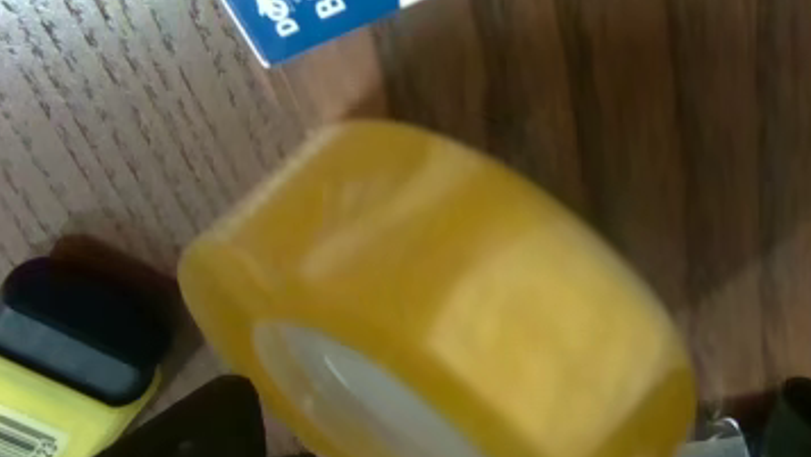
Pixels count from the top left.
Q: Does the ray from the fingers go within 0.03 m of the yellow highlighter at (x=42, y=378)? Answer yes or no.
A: no
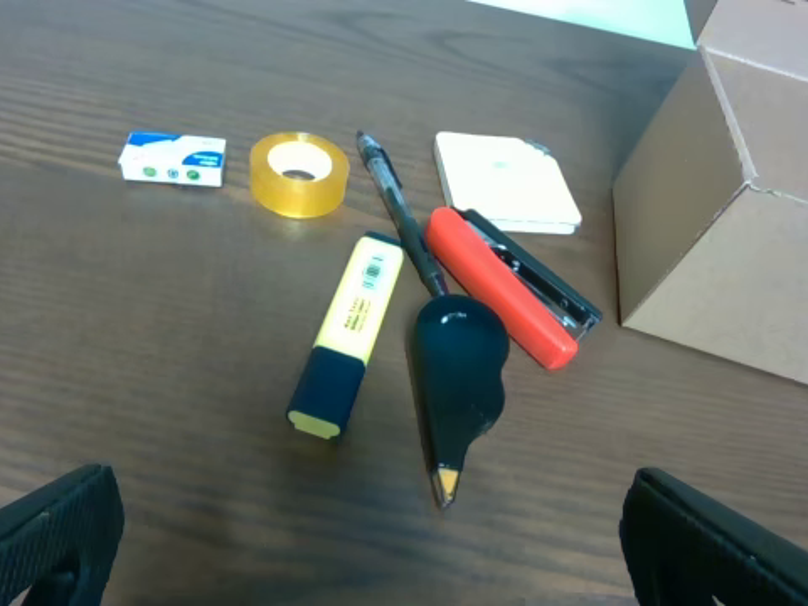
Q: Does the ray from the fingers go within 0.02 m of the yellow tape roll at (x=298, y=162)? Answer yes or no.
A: no
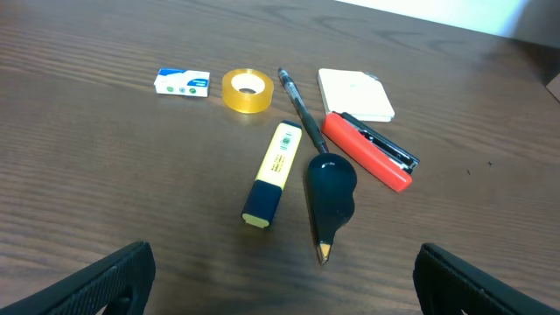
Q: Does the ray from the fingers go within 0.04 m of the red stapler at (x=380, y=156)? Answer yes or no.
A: no
